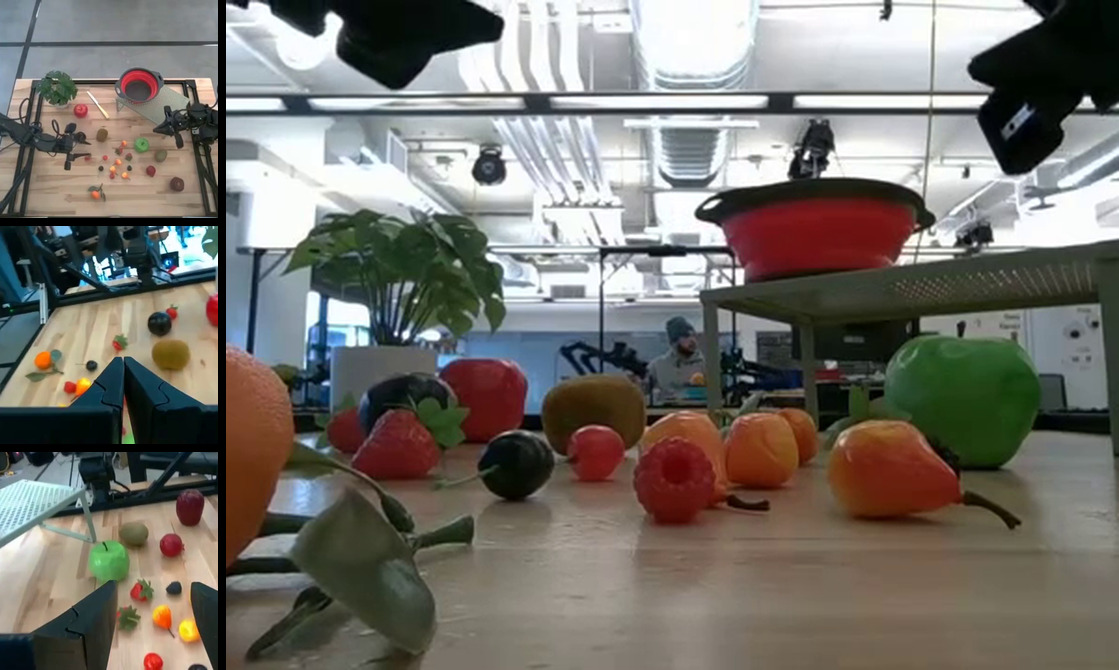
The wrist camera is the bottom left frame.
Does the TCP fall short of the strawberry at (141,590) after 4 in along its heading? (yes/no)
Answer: yes
